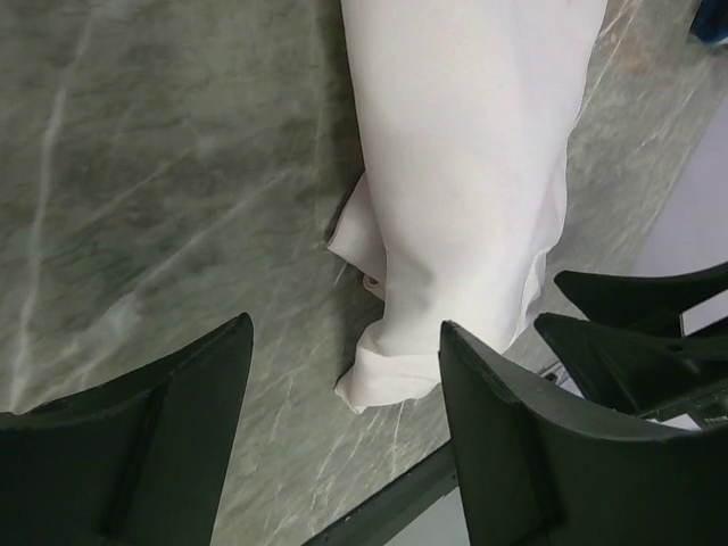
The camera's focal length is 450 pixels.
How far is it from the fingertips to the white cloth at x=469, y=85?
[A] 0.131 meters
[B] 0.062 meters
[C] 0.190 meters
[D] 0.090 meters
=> [D] 0.090 meters
